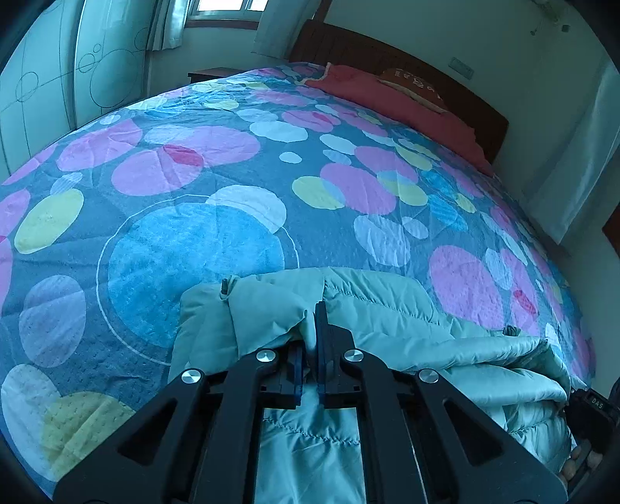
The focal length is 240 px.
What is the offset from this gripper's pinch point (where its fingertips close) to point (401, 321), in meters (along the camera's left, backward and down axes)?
(-0.069, -0.036, 0.018)

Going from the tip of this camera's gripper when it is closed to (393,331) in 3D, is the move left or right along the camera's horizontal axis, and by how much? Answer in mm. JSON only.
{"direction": "right", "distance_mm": 60}

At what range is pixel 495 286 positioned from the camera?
290 mm

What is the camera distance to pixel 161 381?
0.110 meters

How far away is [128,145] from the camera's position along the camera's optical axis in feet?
0.825

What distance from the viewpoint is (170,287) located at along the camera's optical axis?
15.2cm

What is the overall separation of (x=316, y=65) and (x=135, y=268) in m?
1.503

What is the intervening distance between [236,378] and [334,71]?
1413mm

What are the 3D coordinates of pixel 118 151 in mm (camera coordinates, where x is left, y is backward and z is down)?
(273, -237, -141)

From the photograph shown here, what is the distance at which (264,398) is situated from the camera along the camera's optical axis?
0.067m

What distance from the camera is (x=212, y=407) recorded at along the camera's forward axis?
60 millimetres

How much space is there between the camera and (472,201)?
49.8 centimetres

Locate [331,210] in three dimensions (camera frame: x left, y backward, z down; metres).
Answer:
(-0.025, -0.280, -0.048)

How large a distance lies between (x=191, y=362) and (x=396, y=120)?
1.090 m

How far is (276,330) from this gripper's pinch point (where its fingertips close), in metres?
0.040

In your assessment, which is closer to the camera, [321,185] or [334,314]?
[334,314]

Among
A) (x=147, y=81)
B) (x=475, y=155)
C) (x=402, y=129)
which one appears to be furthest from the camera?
(x=147, y=81)

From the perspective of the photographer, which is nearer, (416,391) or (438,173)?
(416,391)

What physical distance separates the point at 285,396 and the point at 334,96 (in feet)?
3.430

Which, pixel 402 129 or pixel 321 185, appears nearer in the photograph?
pixel 321 185

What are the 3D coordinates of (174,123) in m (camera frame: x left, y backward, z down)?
(0.242, -0.330, -0.227)

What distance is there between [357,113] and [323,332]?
2.733ft

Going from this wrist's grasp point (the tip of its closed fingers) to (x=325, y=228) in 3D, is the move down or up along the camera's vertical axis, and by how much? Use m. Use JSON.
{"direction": "up", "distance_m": 0.059}

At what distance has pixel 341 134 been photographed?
0.493 metres

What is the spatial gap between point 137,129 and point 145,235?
0.268 m

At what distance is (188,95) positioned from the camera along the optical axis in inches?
17.40

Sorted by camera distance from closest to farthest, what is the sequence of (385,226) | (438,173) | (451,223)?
(385,226)
(451,223)
(438,173)
